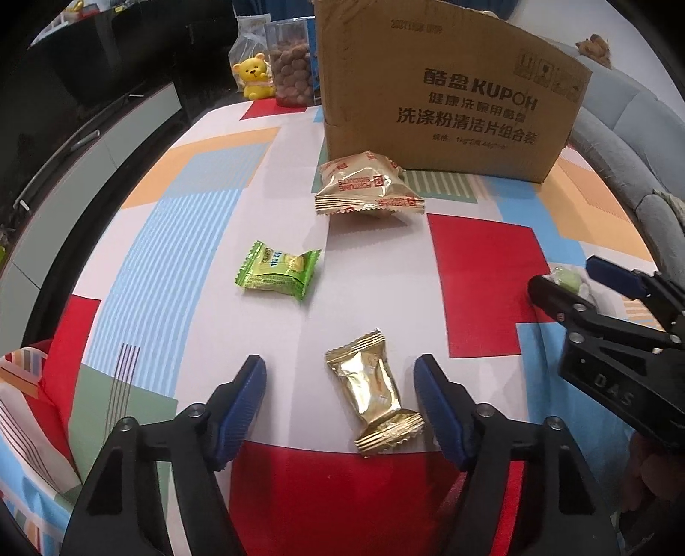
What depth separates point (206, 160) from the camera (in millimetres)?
238

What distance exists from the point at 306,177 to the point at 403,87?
0.11 meters

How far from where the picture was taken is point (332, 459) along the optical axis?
3.99 inches

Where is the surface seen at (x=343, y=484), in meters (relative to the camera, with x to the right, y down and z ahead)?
(0.002, 0.087, 0.095)

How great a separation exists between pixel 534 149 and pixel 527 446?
24.7 cm

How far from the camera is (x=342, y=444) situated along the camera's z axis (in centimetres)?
10.5

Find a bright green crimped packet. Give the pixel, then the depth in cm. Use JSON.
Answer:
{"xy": [278, 276], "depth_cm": 13.8}

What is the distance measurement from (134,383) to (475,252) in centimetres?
23.5

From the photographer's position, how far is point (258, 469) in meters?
0.10

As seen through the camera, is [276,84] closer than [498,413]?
No

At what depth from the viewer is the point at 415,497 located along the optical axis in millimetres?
89

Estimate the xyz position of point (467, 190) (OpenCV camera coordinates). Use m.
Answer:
(0.108, -0.085, 0.193)

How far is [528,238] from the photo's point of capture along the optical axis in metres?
0.17

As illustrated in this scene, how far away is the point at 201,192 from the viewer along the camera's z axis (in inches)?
8.10

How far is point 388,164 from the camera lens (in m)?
0.17

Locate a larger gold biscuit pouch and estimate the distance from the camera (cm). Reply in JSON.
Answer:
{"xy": [367, 185], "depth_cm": 14.6}

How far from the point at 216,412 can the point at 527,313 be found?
0.17 meters

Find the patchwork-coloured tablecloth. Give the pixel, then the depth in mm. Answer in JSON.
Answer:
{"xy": [205, 223], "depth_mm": 183}

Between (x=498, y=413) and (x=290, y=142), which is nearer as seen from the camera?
(x=498, y=413)

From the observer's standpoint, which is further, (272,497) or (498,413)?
(272,497)
